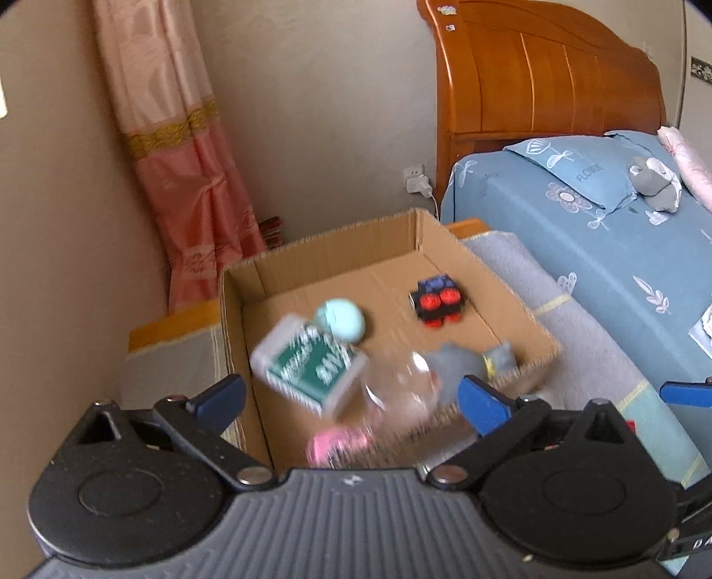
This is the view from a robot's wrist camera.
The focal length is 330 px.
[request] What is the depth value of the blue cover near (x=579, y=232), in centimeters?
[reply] 64.7
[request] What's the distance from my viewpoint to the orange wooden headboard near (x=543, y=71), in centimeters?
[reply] 85.7
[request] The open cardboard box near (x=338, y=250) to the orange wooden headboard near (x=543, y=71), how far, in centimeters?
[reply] 115.9
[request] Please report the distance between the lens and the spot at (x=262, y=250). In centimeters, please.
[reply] 92.1
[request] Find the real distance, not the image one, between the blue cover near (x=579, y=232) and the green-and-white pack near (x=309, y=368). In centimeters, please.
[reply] 72.6
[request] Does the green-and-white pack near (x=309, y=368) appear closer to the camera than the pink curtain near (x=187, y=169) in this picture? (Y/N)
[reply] Y.
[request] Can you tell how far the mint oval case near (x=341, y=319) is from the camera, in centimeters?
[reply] 32.7
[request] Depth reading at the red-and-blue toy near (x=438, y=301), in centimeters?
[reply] 31.4
